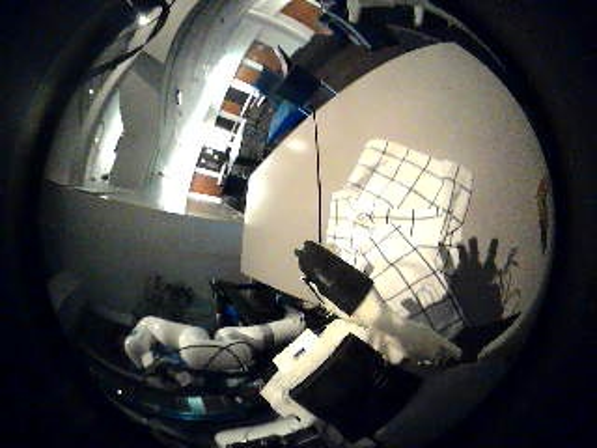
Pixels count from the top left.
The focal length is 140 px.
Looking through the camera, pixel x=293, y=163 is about 26.8 inches away.
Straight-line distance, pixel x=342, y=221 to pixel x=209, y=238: 78.8 inches.
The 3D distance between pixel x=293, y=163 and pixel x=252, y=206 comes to 20.8 inches.
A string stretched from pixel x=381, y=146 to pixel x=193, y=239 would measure 86.5 inches.
